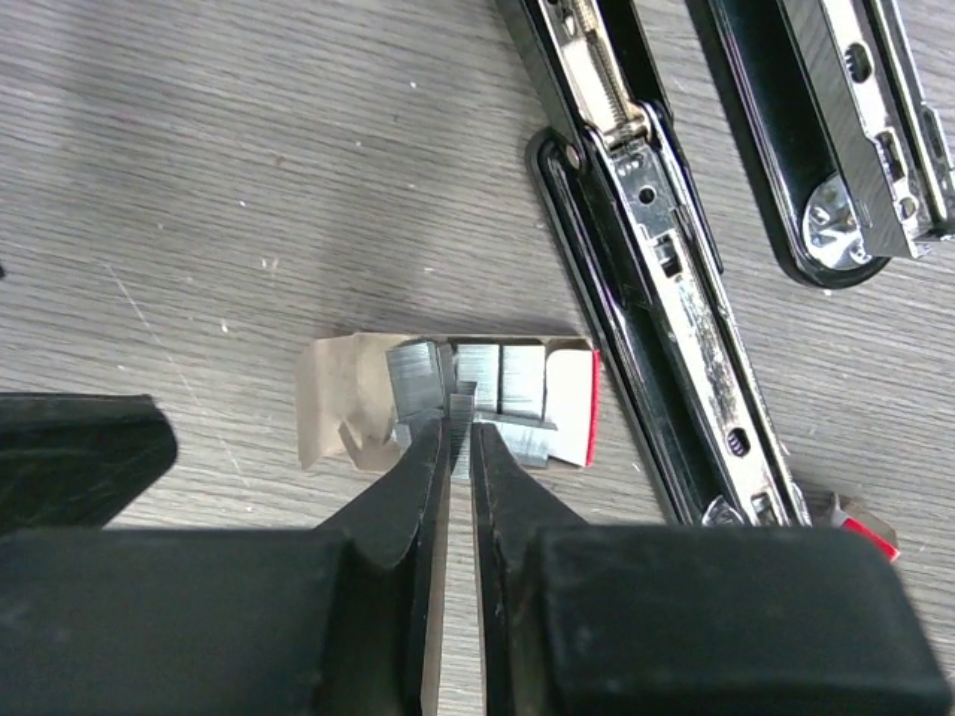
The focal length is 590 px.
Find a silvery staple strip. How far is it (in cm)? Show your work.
Position in the image: (523, 361)
Edges: (522, 414), (524, 344)
Apparent size = √((524 - 522)² + (414 - 344)²) = 70 px
Real size ≈ 2.0 cm
Distance = focal length × real size / apparent size = 590 × 2.0 / 70 = 16.9 cm
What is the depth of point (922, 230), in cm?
13.9
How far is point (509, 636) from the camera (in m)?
0.05
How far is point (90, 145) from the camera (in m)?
0.15
